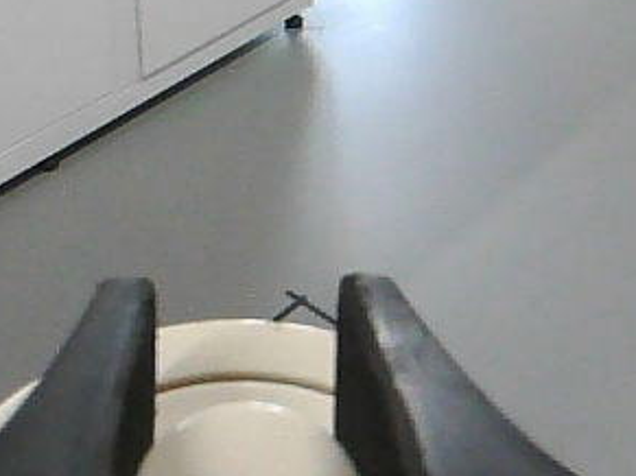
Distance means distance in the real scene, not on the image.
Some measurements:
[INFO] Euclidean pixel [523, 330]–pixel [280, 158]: 0.50 meters
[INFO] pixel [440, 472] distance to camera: 0.08 meters
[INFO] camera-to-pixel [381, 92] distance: 1.96 meters
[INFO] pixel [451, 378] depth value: 0.10 meters
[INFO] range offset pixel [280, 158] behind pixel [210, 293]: 0.24 meters
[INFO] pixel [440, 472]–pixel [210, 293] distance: 1.49 meters
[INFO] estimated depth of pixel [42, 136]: 1.70 meters
